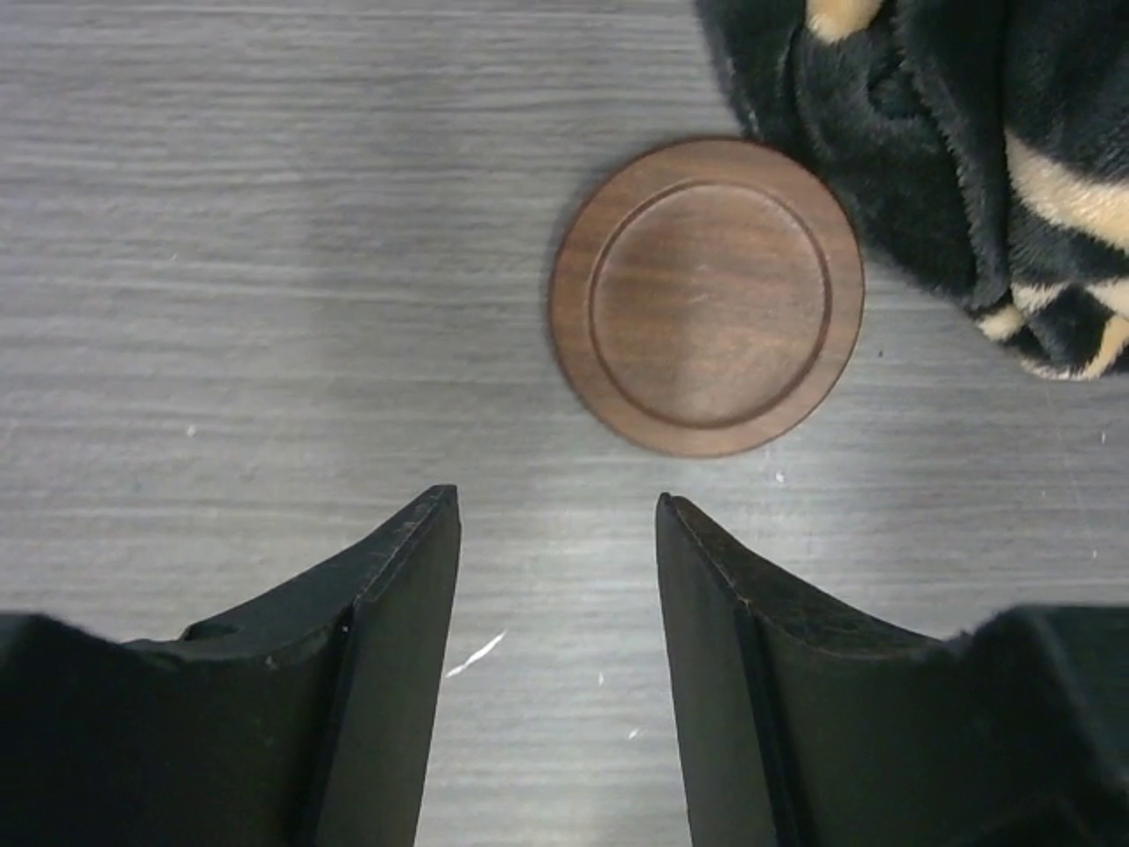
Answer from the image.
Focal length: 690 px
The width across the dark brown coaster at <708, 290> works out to 0.087 m.
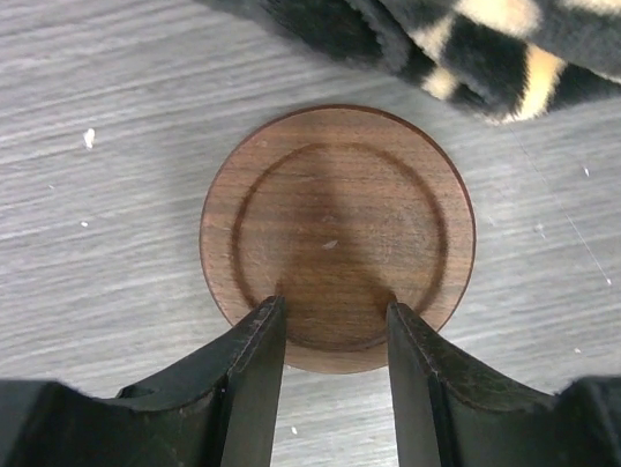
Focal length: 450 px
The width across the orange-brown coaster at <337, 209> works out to 0.088 m.
